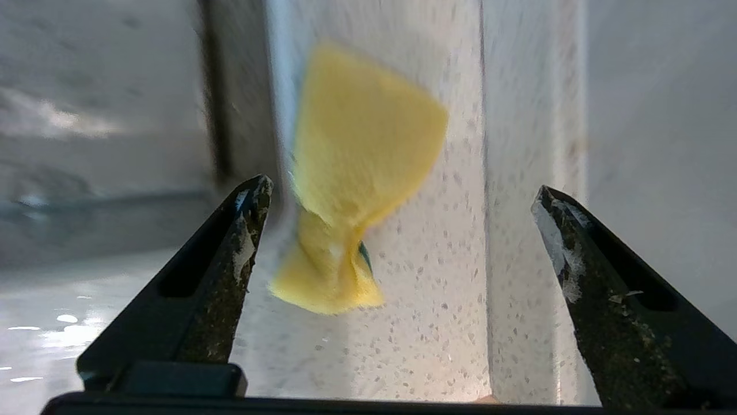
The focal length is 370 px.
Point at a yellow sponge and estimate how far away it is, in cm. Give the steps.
Pixel: (372, 123)
Endpoints: (328, 313), (383, 68)
Apparent size = √((383 − 328)² + (313 − 68)²) = 251 px
Actual size ≈ 10.4 cm
Depth = focal length × actual size ÷ apparent size = 370 × 10.4 ÷ 251 = 15.3 cm
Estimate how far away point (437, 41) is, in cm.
16.9
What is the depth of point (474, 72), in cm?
17.7
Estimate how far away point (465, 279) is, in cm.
19.0
